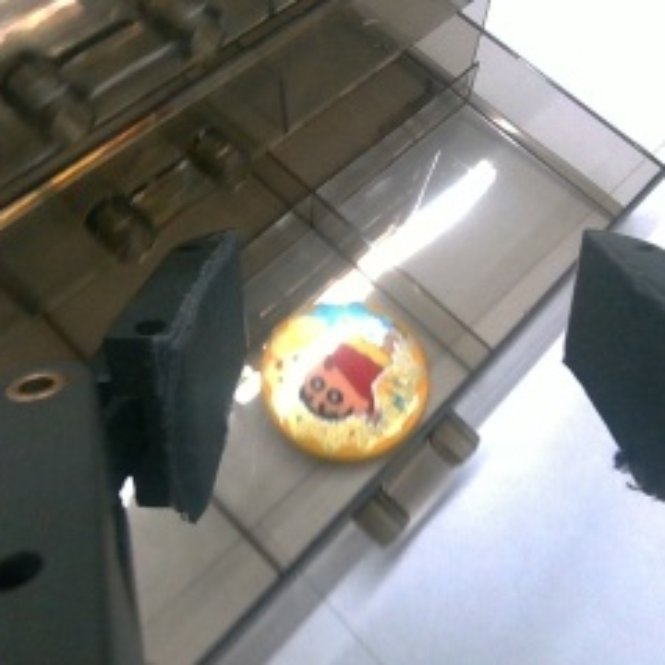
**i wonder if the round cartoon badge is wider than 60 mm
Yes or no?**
no

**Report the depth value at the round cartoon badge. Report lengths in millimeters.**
156 mm

